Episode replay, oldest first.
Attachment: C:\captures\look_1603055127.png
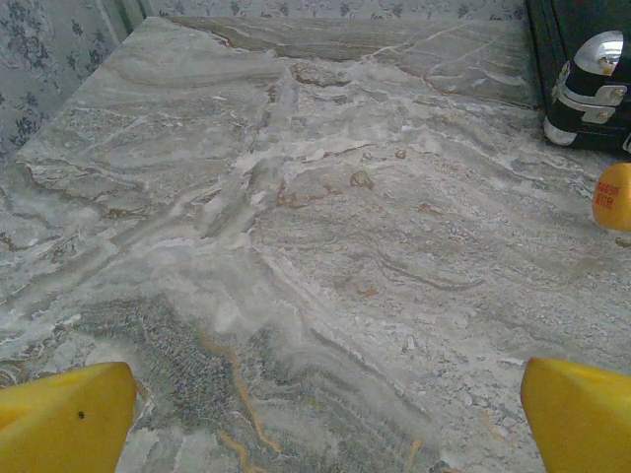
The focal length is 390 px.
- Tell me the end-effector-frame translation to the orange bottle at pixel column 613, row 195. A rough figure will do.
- 126 mm to the right, 16 mm up and 92 mm forward
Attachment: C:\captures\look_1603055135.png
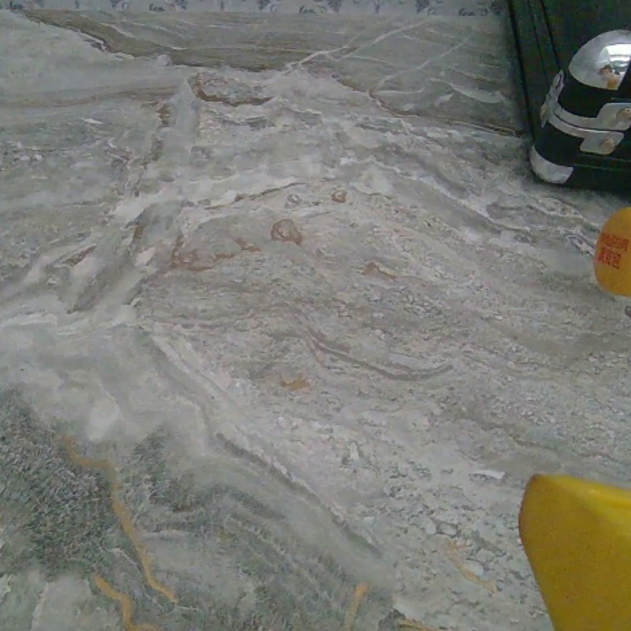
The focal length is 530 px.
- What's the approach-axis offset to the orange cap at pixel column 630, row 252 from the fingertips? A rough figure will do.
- 91 mm
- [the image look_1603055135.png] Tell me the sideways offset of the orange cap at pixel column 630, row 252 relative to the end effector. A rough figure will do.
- 120 mm to the right
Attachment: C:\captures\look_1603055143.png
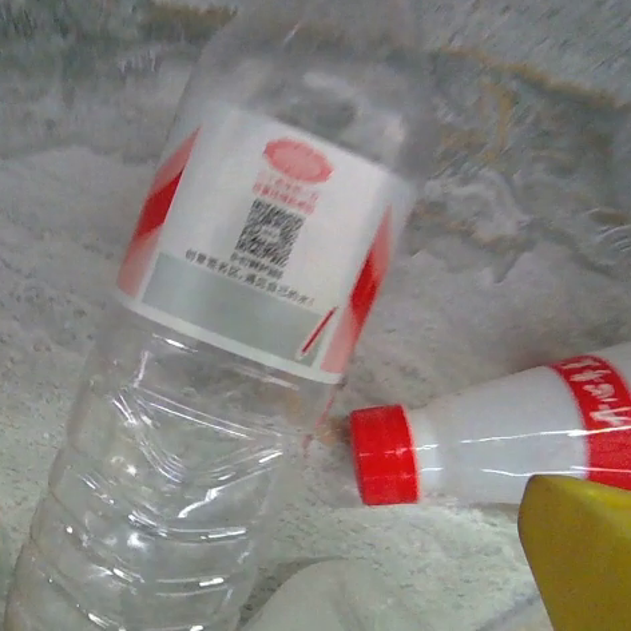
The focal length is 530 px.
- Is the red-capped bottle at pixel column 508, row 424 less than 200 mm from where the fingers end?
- Yes
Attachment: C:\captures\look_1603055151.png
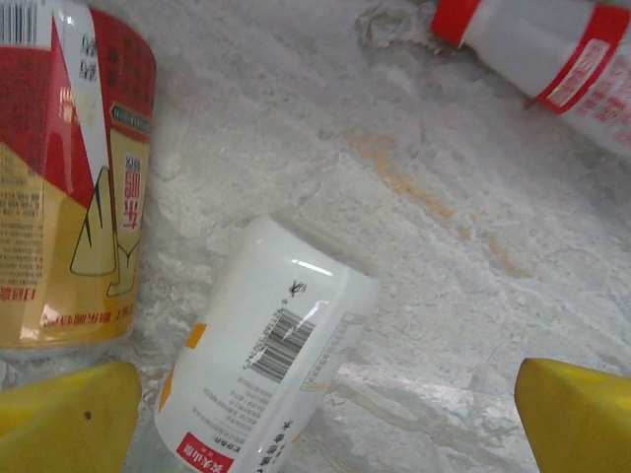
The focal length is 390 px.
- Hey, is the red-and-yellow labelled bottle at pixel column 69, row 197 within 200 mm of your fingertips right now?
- Yes
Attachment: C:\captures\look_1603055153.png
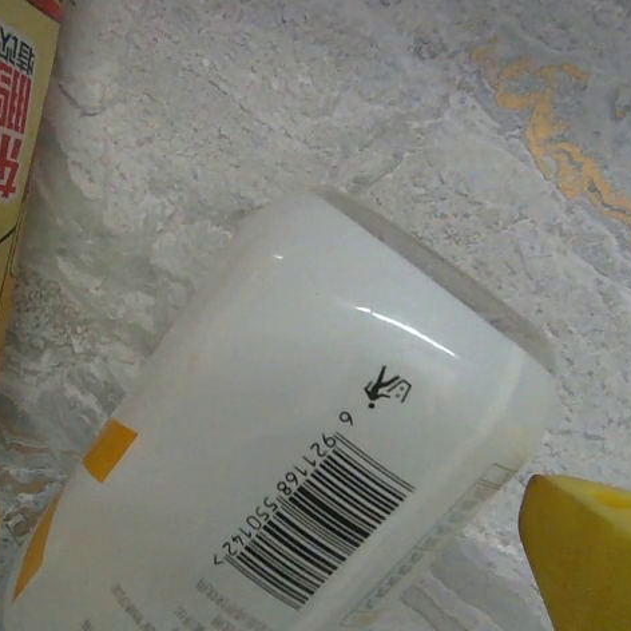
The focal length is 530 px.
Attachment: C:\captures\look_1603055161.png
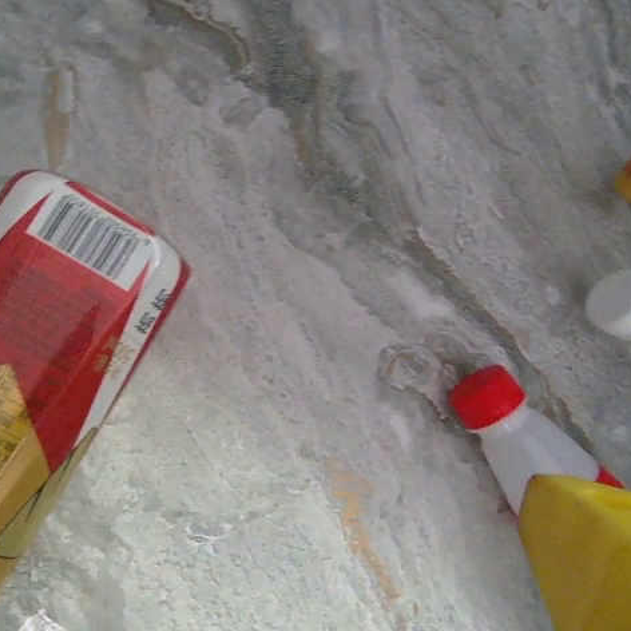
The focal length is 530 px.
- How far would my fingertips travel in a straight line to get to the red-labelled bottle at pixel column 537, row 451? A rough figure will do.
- 188 mm
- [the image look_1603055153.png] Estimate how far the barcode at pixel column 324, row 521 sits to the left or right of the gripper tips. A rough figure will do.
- 10 mm to the right
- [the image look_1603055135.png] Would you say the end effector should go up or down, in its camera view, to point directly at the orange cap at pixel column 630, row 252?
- Up
